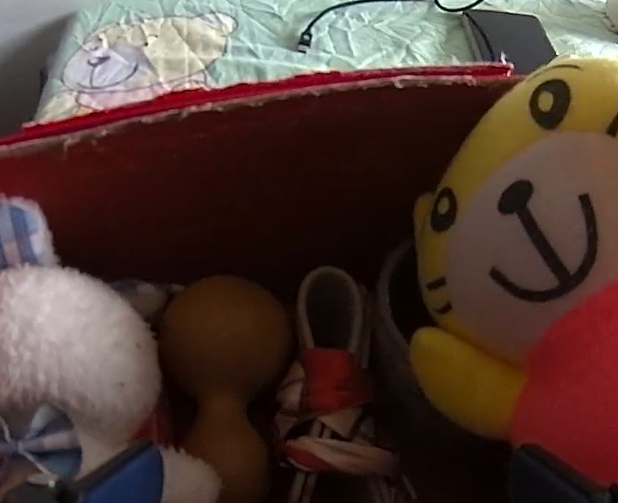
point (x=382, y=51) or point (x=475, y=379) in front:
Point (x=475, y=379)
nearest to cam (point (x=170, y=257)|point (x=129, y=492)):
Point (x=129, y=492)
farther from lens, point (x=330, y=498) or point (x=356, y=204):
Point (x=356, y=204)
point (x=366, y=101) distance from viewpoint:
8.1 in
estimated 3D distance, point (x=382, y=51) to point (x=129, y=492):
16.6 in
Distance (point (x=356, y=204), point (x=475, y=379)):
3.6 in
